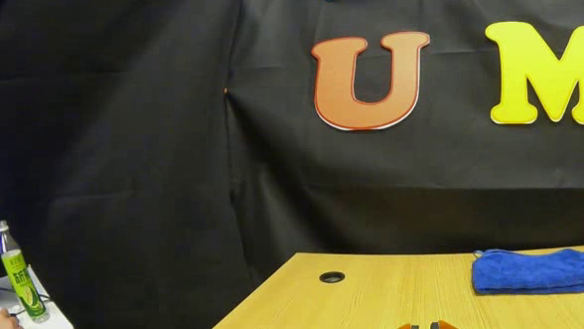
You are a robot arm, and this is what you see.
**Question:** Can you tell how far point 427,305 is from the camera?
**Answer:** 423 millimetres

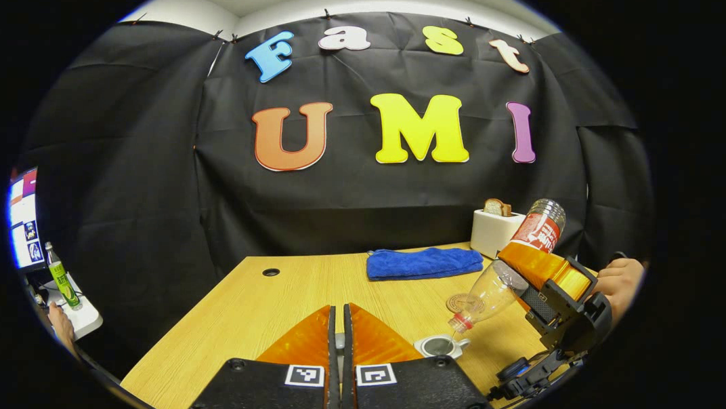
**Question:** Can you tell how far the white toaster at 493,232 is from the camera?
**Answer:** 584 millimetres

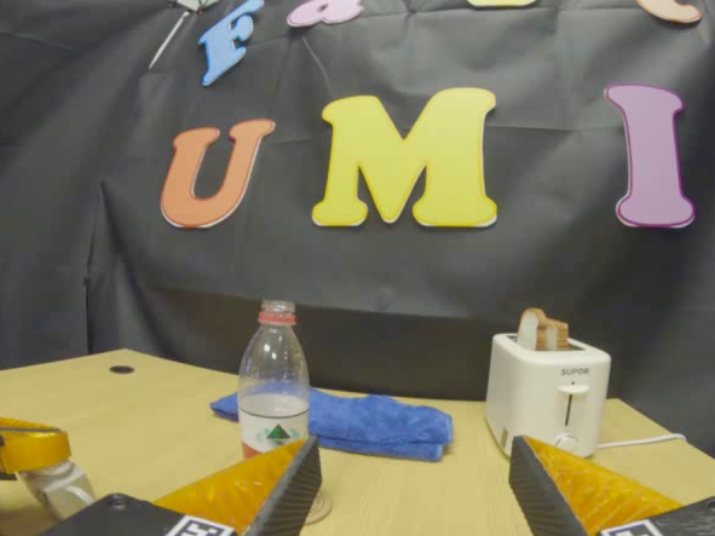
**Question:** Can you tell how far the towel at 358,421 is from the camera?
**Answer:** 513 millimetres

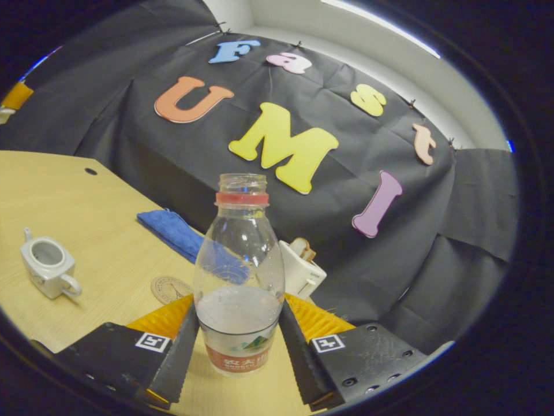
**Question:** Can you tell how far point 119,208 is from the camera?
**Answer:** 411 millimetres

